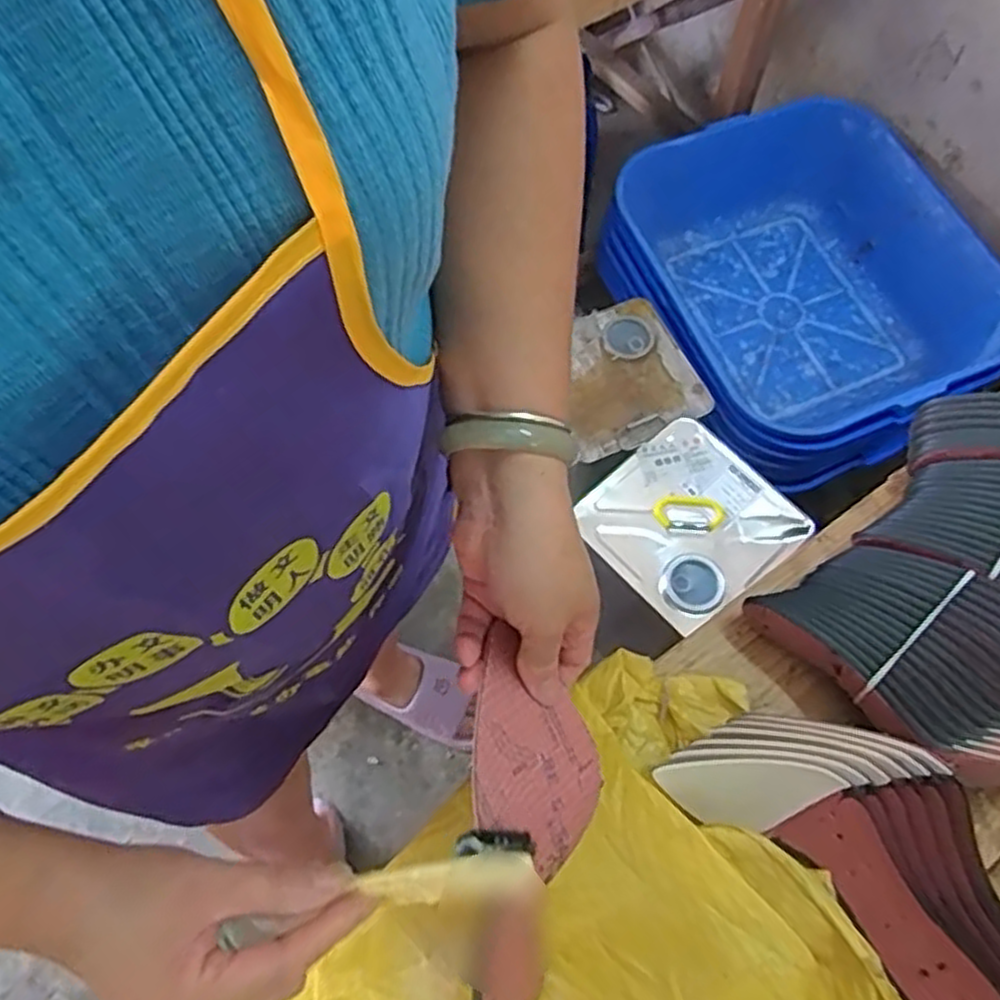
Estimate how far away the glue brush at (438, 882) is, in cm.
35.4
